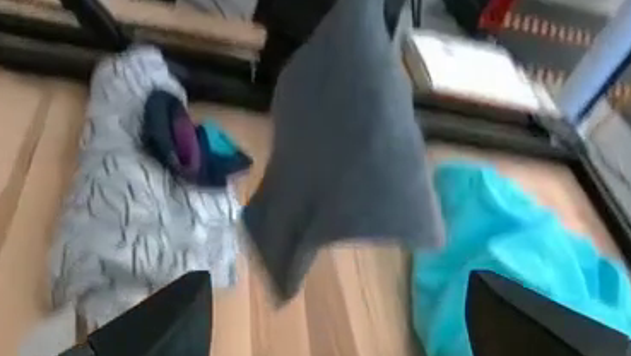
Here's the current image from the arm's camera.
Q: Would you say pixel x=281, y=350 sits under 190 mm away from the camera? Reply YES or NO.
A: NO
Q: Can you tell how far pixel x=599, y=274 is from the camera? Tell me briefly.
A: The depth of pixel x=599, y=274 is 492 mm.
Q: From where this photo was taken, how far away is pixel x=556, y=206? Tell me briefly.
A: Along the camera's viewing axis, pixel x=556, y=206 is 616 mm out.
Q: Measure pixel x=556, y=206 to pixel x=599, y=274, straight line. Tell me briefly.
A: The 3D distance between pixel x=556, y=206 and pixel x=599, y=274 comes to 136 mm.
Q: Any idea how far pixel x=53, y=4 is from pixel x=281, y=350? Tell me briefly.
A: The 3D distance between pixel x=53, y=4 and pixel x=281, y=350 comes to 422 mm.
